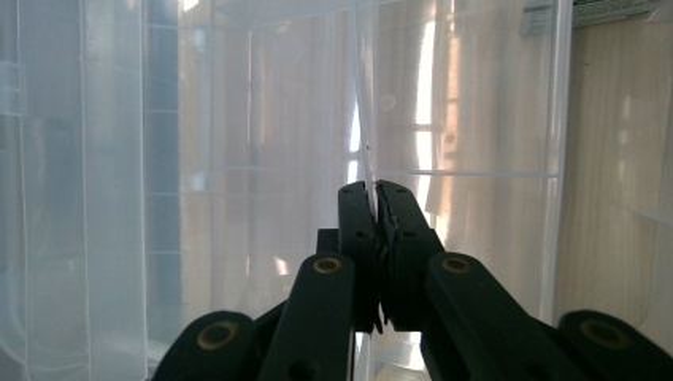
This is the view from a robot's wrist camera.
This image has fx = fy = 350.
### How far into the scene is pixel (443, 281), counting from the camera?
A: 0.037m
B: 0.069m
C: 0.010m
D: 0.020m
B: 0.069m

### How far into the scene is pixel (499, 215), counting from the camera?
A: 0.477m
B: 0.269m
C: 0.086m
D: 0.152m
B: 0.269m

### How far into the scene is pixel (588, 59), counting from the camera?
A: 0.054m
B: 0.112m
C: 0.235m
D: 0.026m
C: 0.235m

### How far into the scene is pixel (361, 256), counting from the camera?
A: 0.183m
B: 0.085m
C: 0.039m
B: 0.085m

